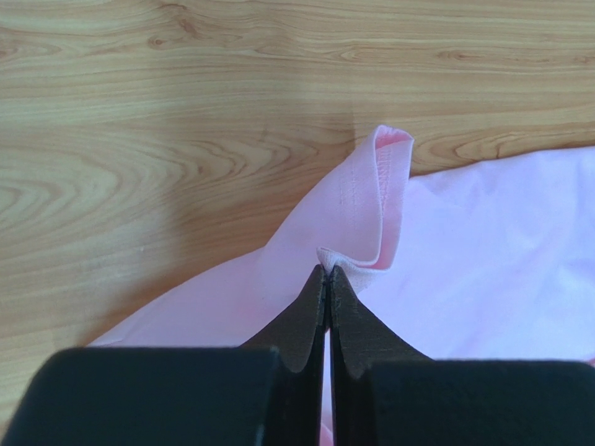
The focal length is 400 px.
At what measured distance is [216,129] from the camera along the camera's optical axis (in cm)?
24.6

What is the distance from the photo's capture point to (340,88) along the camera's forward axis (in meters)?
0.26

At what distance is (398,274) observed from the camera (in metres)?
0.28

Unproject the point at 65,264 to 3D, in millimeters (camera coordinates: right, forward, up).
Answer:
(-128, 232, -23)

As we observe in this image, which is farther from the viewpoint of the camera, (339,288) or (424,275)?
(424,275)

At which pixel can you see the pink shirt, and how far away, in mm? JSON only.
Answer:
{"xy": [533, 241], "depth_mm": 315}

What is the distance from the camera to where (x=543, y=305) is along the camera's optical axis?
33.1 cm

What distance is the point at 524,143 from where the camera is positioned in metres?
0.31

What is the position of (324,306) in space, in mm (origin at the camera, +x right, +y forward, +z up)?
(8, 109, -23)

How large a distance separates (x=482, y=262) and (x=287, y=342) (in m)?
0.27

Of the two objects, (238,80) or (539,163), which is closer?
(238,80)

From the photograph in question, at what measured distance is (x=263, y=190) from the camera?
0.842ft

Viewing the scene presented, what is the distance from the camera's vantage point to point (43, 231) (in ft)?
0.75

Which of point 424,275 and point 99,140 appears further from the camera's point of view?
point 424,275

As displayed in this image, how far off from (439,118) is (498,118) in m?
0.05

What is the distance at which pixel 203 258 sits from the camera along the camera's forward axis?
0.825 feet

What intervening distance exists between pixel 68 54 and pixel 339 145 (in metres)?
0.16

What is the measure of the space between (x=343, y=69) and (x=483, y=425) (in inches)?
10.30
